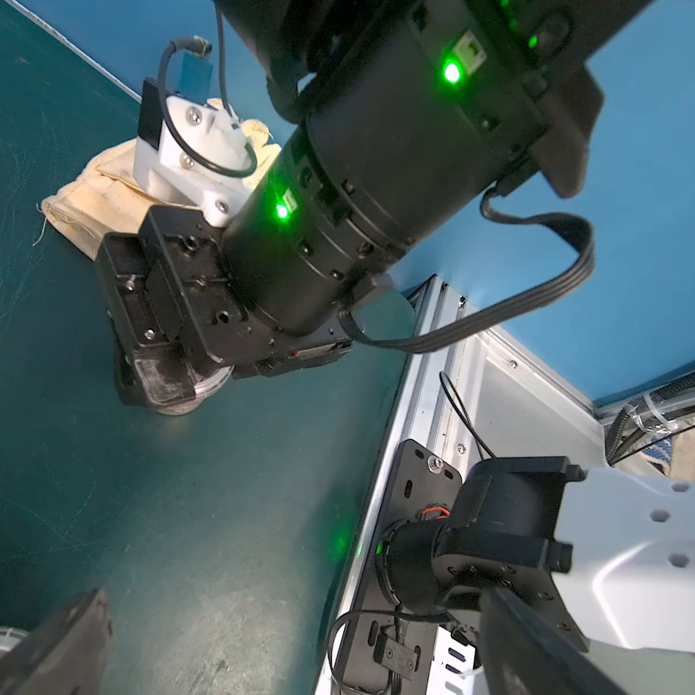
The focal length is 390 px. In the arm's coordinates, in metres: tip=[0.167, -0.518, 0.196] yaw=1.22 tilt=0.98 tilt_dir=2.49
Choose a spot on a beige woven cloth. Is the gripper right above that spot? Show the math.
Beige woven cloth: pixel (101, 198)
Where the gripper would land: (175, 586)
Error right in the image ≈ -0.093 m
Error up in the image ≈ 0.250 m
Image right, in the arm's axes = (cos(yaw), sin(yaw)) = (cos(1.22), sin(1.22)) = (0.344, 0.939)
Image up, in the arm's axes = (-sin(yaw), cos(yaw)) = (-0.939, 0.344)
Move = error right × image right + error up × image up = -0.093 × (0.344, 0.939) + 0.250 × (-0.939, 0.344) = (-0.267, -0.001) m
Target = tip + move = (0.167, -0.518) + (-0.267, -0.001) = (-0.100, -0.519) m
Length of the move = √((-0.267)² + (-0.001)²) = 0.267 m
Lined up (within 0.02 m)? 0.267 ≥ 0.02, so no
